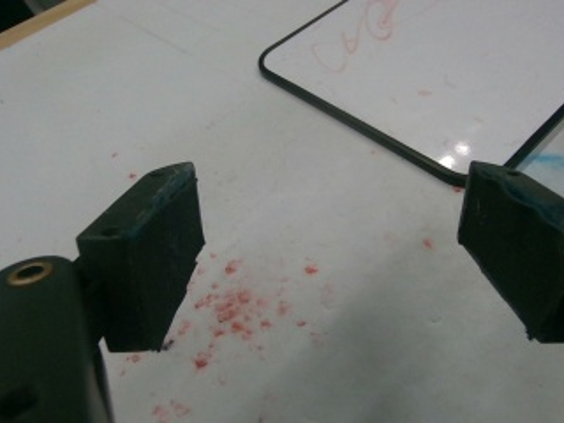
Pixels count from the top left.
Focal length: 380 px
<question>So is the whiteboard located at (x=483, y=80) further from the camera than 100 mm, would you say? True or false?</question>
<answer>True.</answer>
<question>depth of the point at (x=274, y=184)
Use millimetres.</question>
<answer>177</answer>
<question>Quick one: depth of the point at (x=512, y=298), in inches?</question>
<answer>3.3</answer>
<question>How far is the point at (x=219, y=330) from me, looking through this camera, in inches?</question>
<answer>5.6</answer>
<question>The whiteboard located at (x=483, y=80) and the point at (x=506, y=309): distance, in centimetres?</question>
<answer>11.7</answer>
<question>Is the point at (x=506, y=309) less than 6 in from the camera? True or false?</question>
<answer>True.</answer>
